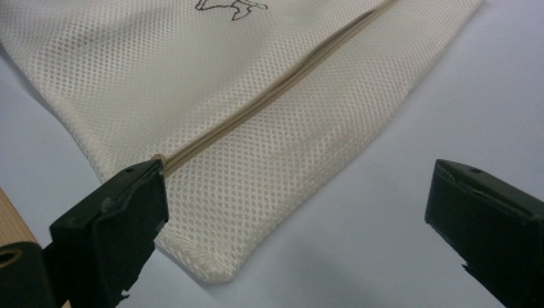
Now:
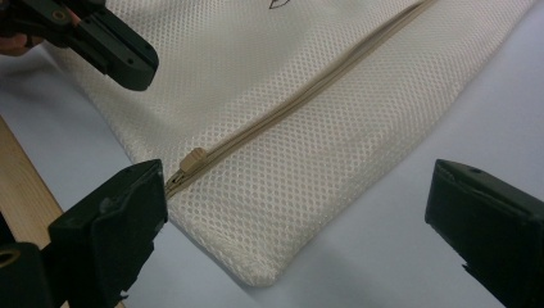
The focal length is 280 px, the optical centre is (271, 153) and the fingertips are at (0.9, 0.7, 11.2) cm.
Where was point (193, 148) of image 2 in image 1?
[153, 155]
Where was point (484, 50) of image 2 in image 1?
[431, 51]
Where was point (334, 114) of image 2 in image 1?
[290, 117]
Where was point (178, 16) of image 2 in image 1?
[144, 30]
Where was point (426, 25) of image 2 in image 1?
[378, 29]
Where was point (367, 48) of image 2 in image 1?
[323, 53]
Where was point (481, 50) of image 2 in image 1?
[429, 51]
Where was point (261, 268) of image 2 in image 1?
[216, 265]
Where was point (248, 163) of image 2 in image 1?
[206, 166]
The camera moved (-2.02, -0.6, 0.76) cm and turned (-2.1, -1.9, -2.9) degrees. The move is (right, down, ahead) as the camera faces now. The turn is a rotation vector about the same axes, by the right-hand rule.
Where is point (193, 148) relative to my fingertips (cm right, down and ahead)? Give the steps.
Match in image 1: (153, 155)
Lens distortion: small
Without the rotation = (153, 155) rotated by (2.1, 1.9, 2.9) degrees = (164, 139)
Shift in x = 164 − 193 = -29 px
Pixels from centre = 164 − 271 = -107 px
Depth = (focal length × move right − pixels from centre × move ahead) / shift = (280 × (-2.02) − (-107) × 0.76) / (-29) = (-565.6 − (-81.32)) / (-29) = -484.28 / (-29) = 16.7 cm
Right of the camera = (x − centre x) × depth / focal length = (193 − 271) × 16.7 / 280 = -4.7 cm
Down from the camera = (y − centre y) × depth / focal length = (148 − 153) × 16.7 / 280 = -0.3 cm
Offset = (right, down, depth) − fingertips = (-4.7, -0.3, 16.7) − (0.9, 0.7, 11.2) = (-5.6, -1.0, 5.5) cm
Between the fingers? no
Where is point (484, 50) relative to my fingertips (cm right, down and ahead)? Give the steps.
Match in image 1: (431, 51)
Lens distortion: small
Without the rotation = (431, 51) rotated by (2.1, 1.9, 2.9) degrees = (451, 46)
Shift in x = 451 − 484 = -33 px
Pixels from centre = 451 − 271 = 180 px
Depth = (focal length × move right − pixels from centre × move ahead) / shift = (280 × (-2.02) − 180 × 0.76) / (-33) = (-565.6 − 136.8) / (-33) = -702.4 / (-33) = 21.3 cm
Right of the camera ≈ 16.4 cm
Down from the camera ≈ -7.9 cm
Offset = (right, down, depth) − fingertips = (16.4, -7.9, 21.3) − (0.9, 0.7, 11.2) = (15.5, -8.6, 10.1) cm
Between the fingers? no
